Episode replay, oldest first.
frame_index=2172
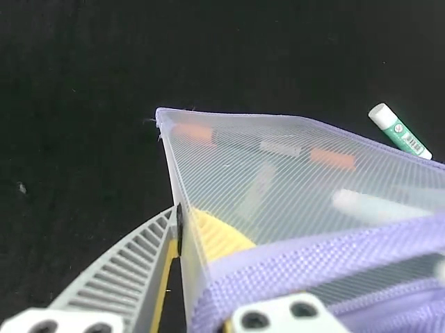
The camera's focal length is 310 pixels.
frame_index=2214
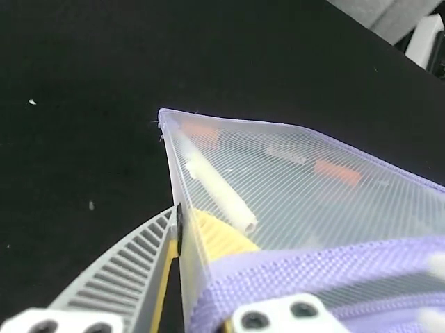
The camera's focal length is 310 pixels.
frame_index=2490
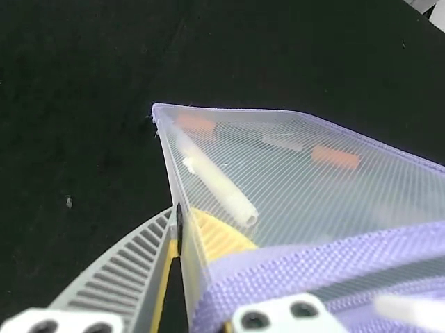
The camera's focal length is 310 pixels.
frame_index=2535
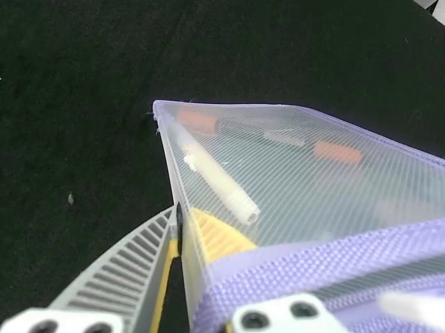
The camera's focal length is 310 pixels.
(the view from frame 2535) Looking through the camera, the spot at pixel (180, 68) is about 28.8 centimeters away.
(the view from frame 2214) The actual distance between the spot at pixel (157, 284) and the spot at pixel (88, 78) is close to 24.1 centimeters.
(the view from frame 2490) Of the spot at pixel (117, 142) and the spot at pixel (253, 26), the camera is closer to the spot at pixel (117, 142).
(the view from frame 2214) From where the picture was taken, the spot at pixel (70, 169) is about 27.9 centimeters away.
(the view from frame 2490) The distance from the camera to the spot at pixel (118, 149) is 25.4 centimeters.
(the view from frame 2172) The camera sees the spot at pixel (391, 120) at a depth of 33.9 centimeters.
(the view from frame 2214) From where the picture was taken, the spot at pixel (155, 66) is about 30.0 centimeters away.
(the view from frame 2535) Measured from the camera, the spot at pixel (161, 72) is 28.3 centimeters away.
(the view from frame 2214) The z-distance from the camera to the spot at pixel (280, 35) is 32.9 centimeters.
